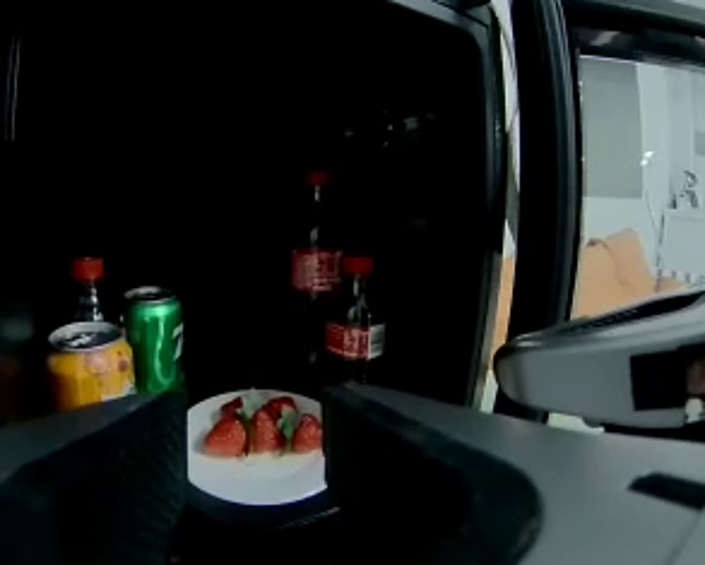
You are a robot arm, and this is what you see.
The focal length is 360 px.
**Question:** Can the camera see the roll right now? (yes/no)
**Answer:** No

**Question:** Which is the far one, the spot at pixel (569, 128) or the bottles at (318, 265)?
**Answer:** The bottles at (318, 265)

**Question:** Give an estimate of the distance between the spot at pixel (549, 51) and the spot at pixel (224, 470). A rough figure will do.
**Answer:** About 382 mm

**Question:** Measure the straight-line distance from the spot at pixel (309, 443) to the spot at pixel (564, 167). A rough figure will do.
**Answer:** About 278 mm

